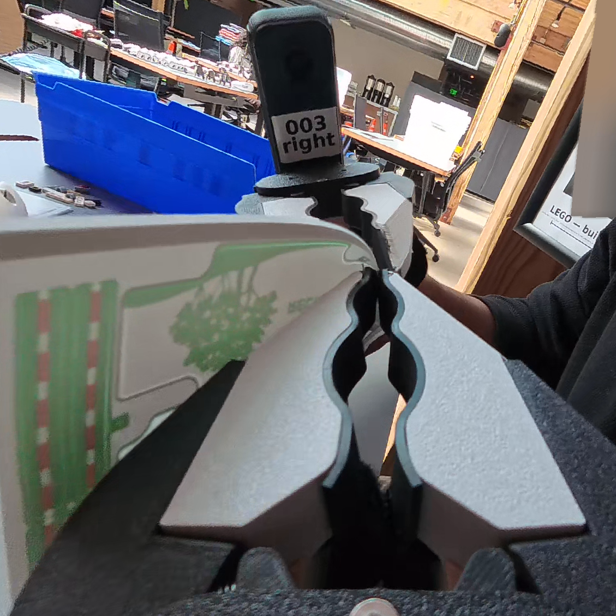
**Question:** How far does the camera sit from the surface at (x=139, y=356)? Reply in plain English.
**Answer:** Approximately 9.1 cm.

**Question:** How far does the camera sit from the surface at (x=192, y=195)? Reply in plain English.
**Answer:** Approximately 55.5 cm.

**Question:** How far does the camera sit from the surface at (x=519, y=400)? Reply in plain English.
**Answer:** Approximately 8.0 cm.

**Question:** How far does the camera sit from the surface at (x=410, y=301)? Reply in plain English.
**Answer:** Approximately 11.4 cm.

**Question:** How far does the camera sit from the surface at (x=226, y=507)? Reply in plain English.
**Answer:** Approximately 6.9 cm.

**Question:** How far does the camera sit from the surface at (x=233, y=63)? Reply in plain English.
**Answer:** Approximately 431.2 cm.

**Question:** how far is it the surface at (x=69, y=3) to the surface at (x=139, y=356)
Reply in plain English.
**Answer:** They're about 543.8 cm apart.

**Question:** Let me check the distance from the surface at (x=410, y=301) to the surface at (x=226, y=507). Reply in plain English.
**Answer:** Looks like 6.8 cm.

